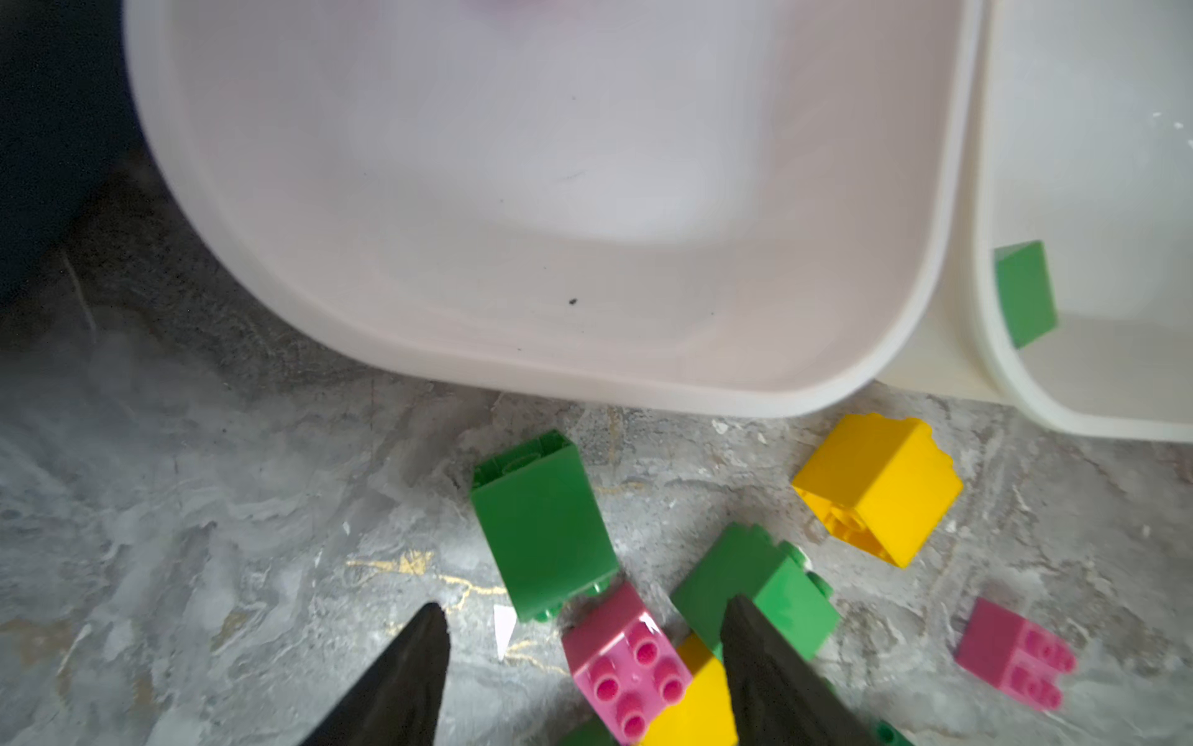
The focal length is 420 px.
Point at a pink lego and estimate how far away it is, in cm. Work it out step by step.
Pixel: (623, 671)
Edges: (583, 694), (667, 637)
Size in pixels = √((667 − 583)² + (694 − 637)²) = 102 px
Real size ≈ 3.2 cm
Distance from the camera = focal length × real size ÷ size in pixels = 420 × 3.2 ÷ 102 = 13.2 cm
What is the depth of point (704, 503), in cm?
16.4
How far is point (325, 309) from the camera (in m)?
0.072
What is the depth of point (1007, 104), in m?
0.183
